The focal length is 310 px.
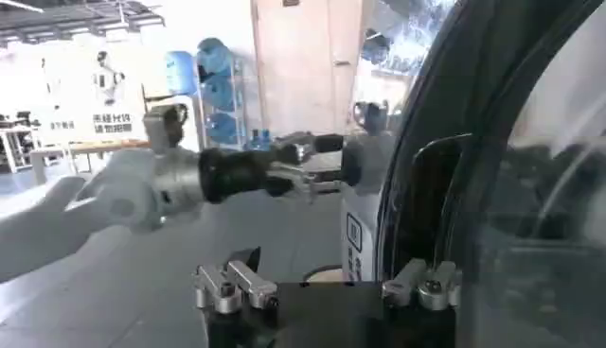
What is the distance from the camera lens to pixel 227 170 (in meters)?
0.362

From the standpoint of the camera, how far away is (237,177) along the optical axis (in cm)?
36.6
